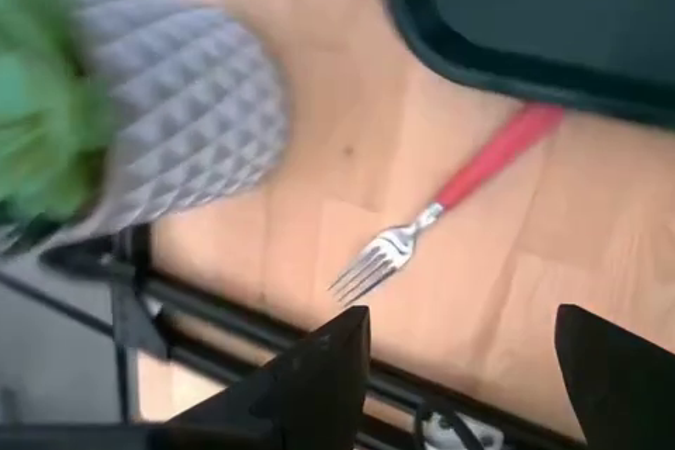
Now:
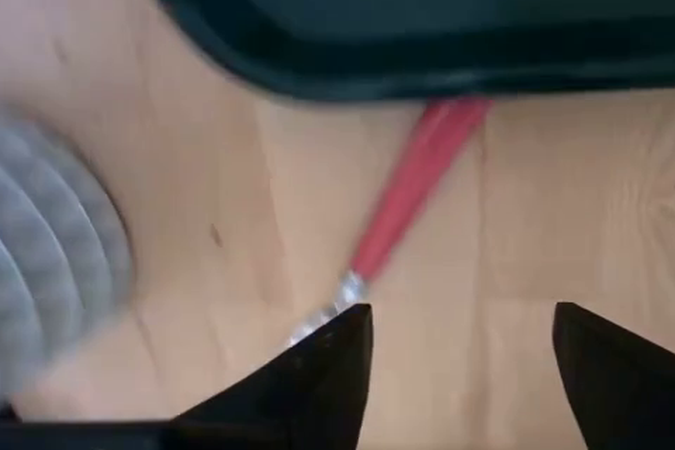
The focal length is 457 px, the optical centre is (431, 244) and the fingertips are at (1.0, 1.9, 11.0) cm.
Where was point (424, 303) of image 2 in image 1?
[475, 241]
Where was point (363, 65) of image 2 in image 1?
[495, 65]
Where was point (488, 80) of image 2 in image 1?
[576, 100]
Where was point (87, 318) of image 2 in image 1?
[235, 181]
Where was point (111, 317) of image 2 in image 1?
[252, 185]
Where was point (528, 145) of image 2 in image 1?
[583, 152]
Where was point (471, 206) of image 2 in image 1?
[532, 181]
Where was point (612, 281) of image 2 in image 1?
[611, 263]
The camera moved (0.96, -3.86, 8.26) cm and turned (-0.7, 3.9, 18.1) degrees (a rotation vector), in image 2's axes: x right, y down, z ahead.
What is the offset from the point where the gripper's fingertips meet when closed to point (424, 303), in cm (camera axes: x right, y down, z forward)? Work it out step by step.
In image 1: (475, 241)
Lens distortion: small
Without the rotation = (475, 241) rotated by (0.7, -3.9, -18.1) degrees = (440, 227)
Disparity in y = 227 − 303 = -76 px
Pixels from centre = 227 − 244 = -17 px
Depth = (focal length × move down − pixels from centre × move ahead) / disparity = (457 × (-3.86) − (-17) × 8.26) / (-76) = (-1764.02 − (-140.42)) / (-76) = -1623.6 / (-76) = 21.4 cm
Right of the camera = (x − centre x) × depth / focal length = (424 − 431) × 21.4 / 457 = -0.3 cm
Down from the camera = (y − centre y) × depth / focal length = (303 − 244) × 21.4 / 457 = 2.8 cm
Offset = (right, down, depth) − fingertips = (-0.3, 2.8, 21.4) − (1.0, 1.9, 11.0) = (-1.3, 0.9, 10.4) cm
Between the fingers? no
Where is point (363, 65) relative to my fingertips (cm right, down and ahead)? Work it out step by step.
In image 1: (495, 65)
Lens distortion: small
Without the rotation = (495, 65) rotated by (0.7, -3.9, -18.1) degrees = (405, 53)
Disparity in x = 405 − 363 = 42 px
Pixels from centre = 405 − 431 = -26 px
Depth = (focal length × move right − pixels from centre × move ahead) / disparity = (457 × 0.96 − (-26) × 8.26) / 42 = (438.72 − (-214.76)) / 42 = 653.48 / 42 = 15.6 cm
Right of the camera = (x − centre x) × depth / focal length = (363 − 431) × 15.6 / 457 = -2.3 cm
Down from the camera = (y − centre y) × depth / focal length = (65 − 244) × 15.6 / 457 = -6.1 cm
Offset = (right, down, depth) − fingertips = (-2.3, -6.1, 15.6) − (1.0, 1.9, 11.0) = (-3.3, -8.0, 4.6) cm
Between the fingers? no
